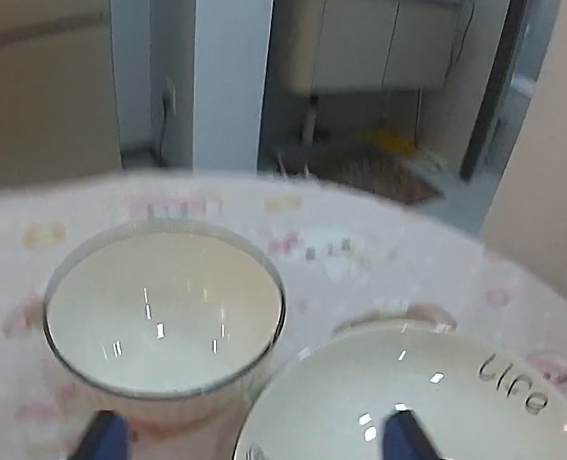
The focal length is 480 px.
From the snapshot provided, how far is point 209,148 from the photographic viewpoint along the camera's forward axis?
4.939 feet

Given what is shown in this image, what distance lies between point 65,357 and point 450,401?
0.699 ft

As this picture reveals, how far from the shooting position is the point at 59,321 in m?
0.204

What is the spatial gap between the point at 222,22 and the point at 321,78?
420 mm

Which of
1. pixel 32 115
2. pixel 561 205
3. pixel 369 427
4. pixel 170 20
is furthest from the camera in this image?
pixel 170 20

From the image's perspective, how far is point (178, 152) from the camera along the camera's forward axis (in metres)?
1.598

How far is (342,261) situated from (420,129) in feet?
6.718

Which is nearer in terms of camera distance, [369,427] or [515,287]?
[369,427]

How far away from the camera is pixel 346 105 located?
2.218 meters

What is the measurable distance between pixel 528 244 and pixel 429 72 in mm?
1455

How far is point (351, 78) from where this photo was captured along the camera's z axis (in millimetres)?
1621

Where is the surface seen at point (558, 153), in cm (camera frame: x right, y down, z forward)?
(30.3, -9.3, 45.8)

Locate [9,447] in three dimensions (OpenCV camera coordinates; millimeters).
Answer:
(-143, 110, 198)

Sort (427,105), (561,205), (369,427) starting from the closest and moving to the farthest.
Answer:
(369,427) → (561,205) → (427,105)

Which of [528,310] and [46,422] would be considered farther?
[528,310]

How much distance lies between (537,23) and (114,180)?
3.059 meters

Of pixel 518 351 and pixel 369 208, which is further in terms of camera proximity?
pixel 369 208

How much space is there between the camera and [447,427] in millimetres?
248

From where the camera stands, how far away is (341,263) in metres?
0.354

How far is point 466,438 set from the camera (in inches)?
9.51

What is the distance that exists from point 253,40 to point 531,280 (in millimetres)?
1186

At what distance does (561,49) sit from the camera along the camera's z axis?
0.420m

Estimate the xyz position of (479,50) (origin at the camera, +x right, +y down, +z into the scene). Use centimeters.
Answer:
(82.8, -78.1, 179.5)
